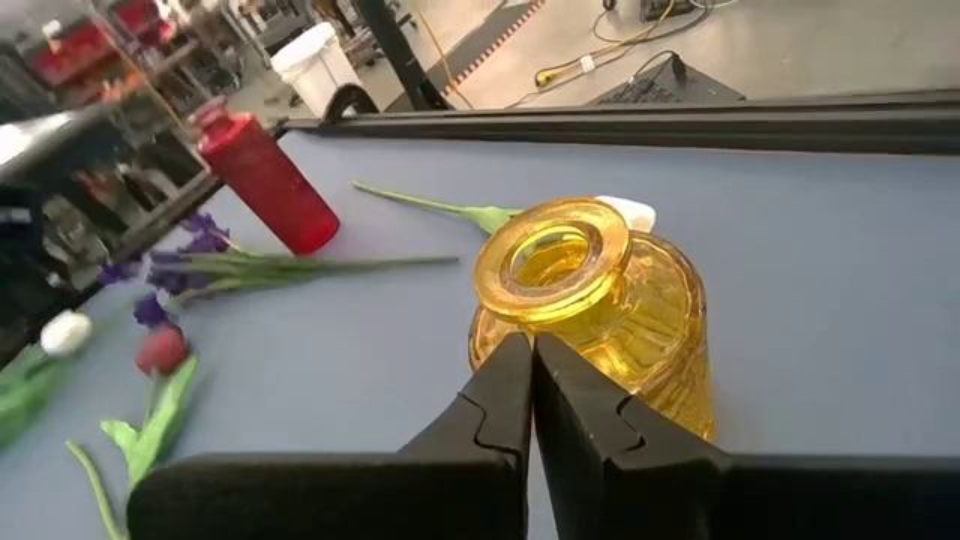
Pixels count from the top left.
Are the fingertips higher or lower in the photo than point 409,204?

In the photo, the fingertips appear lower than point 409,204.

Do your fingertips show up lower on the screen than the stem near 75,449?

No.

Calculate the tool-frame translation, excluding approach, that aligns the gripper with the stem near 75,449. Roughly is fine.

In gripper coordinates, pointing the fingers straight at the stem near 75,449 calls for a shift of 31 cm left and 19 cm down.

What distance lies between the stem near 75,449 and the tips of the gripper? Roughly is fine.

The fingertips are 40 cm from the stem near 75,449.

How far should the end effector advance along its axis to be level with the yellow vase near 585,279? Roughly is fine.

Around 2 cm forward.

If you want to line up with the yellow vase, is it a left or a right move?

Right, I think.

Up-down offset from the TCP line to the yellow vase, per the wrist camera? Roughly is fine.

Around 1 cm up, I think.

